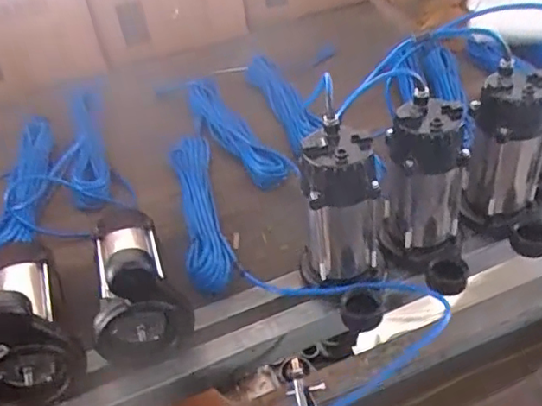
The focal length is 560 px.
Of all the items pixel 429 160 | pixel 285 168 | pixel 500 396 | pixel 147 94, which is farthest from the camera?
pixel 147 94

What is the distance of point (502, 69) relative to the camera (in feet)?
2.445

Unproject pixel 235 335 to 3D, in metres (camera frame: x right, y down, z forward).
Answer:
(-0.048, 0.179, 0.762)

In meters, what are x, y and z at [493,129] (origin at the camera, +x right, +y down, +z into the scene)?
(0.297, -0.099, 0.742)

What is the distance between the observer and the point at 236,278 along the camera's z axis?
0.809 metres

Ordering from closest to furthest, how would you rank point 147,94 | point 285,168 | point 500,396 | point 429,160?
point 429,160
point 500,396
point 285,168
point 147,94

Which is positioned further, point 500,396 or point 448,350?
point 500,396

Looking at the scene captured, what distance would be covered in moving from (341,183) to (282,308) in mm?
223

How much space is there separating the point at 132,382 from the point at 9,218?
0.371 meters

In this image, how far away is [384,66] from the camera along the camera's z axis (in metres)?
0.689

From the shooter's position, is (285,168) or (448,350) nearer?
(448,350)

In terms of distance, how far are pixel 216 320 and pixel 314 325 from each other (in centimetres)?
13.8

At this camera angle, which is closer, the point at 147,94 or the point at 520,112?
the point at 520,112

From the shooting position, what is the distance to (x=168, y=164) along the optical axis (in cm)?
98.1

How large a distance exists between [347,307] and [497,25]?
70.4 centimetres

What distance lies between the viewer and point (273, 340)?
29.52 inches

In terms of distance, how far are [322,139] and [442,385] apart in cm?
37.8

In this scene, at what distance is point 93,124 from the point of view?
1312 mm

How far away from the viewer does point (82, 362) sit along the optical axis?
69.6cm

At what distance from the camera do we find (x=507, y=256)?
2.724 feet

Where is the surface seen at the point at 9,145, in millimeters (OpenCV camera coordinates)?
(-543, -119, 1202)

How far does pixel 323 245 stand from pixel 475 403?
0.350 m

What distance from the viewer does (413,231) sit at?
0.764 metres
